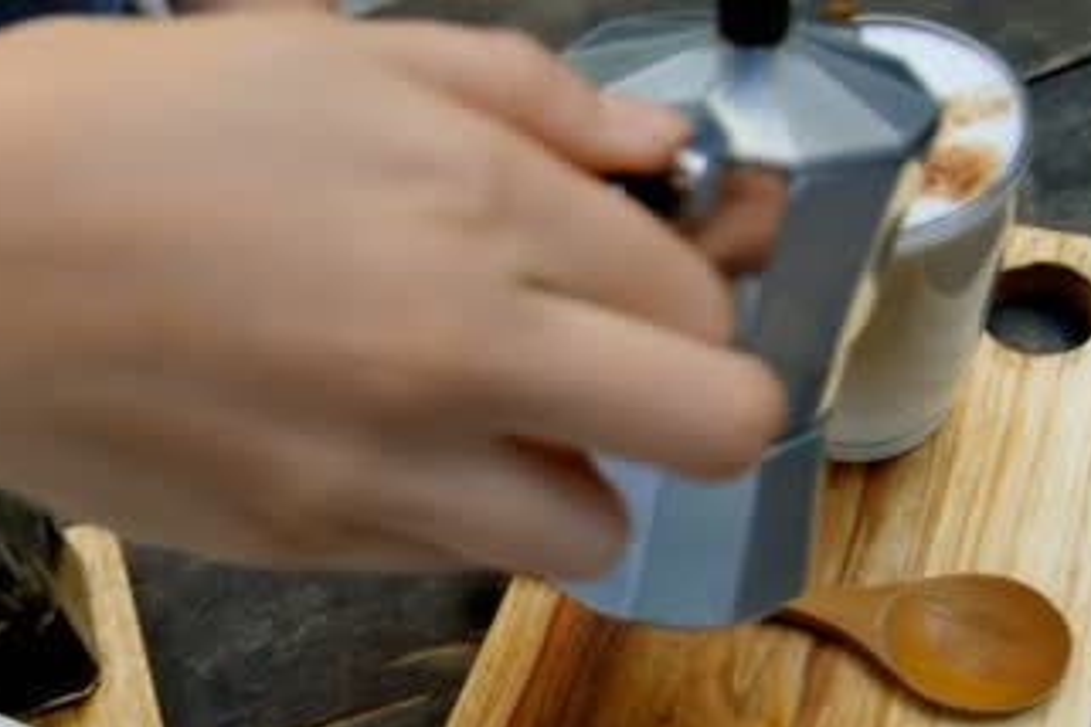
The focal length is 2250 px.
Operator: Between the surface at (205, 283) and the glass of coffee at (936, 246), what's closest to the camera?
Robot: the surface at (205, 283)
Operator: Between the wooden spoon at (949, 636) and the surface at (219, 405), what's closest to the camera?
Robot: the surface at (219, 405)
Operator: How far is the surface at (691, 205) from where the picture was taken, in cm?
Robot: ~38.2 cm
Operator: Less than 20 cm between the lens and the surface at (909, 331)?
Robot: nope
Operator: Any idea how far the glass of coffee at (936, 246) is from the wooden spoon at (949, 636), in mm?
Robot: ~91 mm
